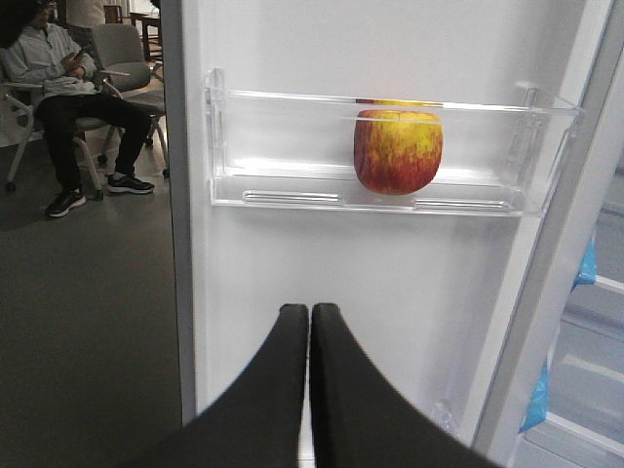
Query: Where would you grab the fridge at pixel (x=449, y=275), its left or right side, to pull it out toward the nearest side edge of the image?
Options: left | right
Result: right
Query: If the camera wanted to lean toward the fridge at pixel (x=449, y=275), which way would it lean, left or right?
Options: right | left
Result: right
